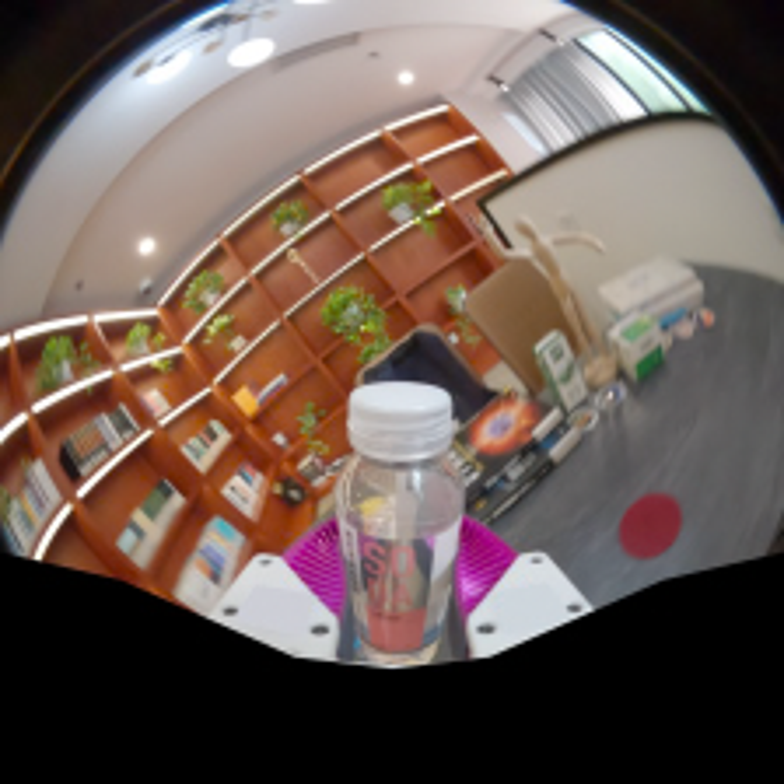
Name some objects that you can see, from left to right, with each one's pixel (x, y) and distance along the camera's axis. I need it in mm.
- green potted plant: [138, 341]; 1593 mm
- book: [155, 404]; 1581 mm
- green potted plant: [204, 288]; 1974 mm
- book: [208, 568]; 1147 mm
- wooden bookshelf: [218, 376]; 2224 mm
- green potted plant: [222, 327]; 2133 mm
- green potted plant: [288, 218]; 1988 mm
- green potted plant: [309, 467]; 2658 mm
- green potted plant: [348, 313]; 2180 mm
- green potted plant: [404, 201]; 2025 mm
- brown chair: [425, 355]; 1032 mm
- green potted plant: [456, 295]; 2364 mm
- book: [505, 425]; 494 mm
- brown chair: [516, 306]; 1035 mm
- green and white box: [554, 355]; 442 mm
- black pen: [568, 442]; 403 mm
- green and white box: [638, 337]; 362 mm

